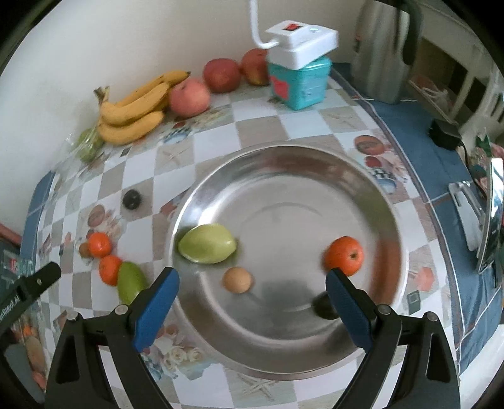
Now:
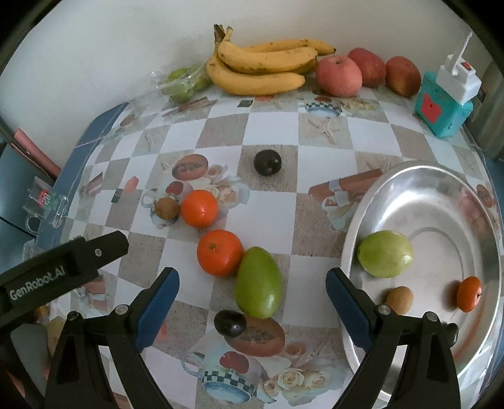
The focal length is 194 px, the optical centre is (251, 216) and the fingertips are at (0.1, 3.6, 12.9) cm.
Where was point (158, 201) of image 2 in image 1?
[80, 246]
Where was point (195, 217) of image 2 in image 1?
[97, 251]
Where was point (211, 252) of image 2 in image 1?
[103, 271]
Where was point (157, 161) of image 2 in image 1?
[78, 217]
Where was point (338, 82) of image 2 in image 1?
[184, 106]
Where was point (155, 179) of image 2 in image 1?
[79, 231]
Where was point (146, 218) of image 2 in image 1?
[79, 260]
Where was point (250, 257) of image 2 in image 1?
[121, 268]
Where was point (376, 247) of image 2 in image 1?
[187, 242]
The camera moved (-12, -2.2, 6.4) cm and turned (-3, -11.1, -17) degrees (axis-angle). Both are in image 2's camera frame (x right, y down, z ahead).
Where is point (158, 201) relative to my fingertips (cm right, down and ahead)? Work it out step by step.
Same point in image 1: (80, 246)
Lens distortion: too large to triangulate
Estimated depth ≈ 19.3 cm
Right of the camera ≈ -10.0 cm
Down from the camera ≈ -1.6 cm
Offset = (right, down, depth) − fingertips = (-10.0, -1.6, 19.3) − (0.1, 3.6, 12.9) = (-10.1, -5.2, 6.4) cm
Between the fingers? no
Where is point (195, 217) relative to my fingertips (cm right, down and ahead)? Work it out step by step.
Same point in image 1: (97, 251)
Lens distortion: too large to triangulate
Estimated depth ≈ 17.0 cm
Right of the camera = (x − centre x) × depth / focal length = (195 − 251) × 17.0 / 194 = -4.9 cm
Down from the camera = (y − centre y) × depth / focal length = (217 − 216) × 17.0 / 194 = 0.1 cm
Offset = (right, down, depth) − fingertips = (-4.9, 0.1, 17.0) − (0.1, 3.6, 12.9) = (-5.0, -3.5, 4.1) cm
Between the fingers? no
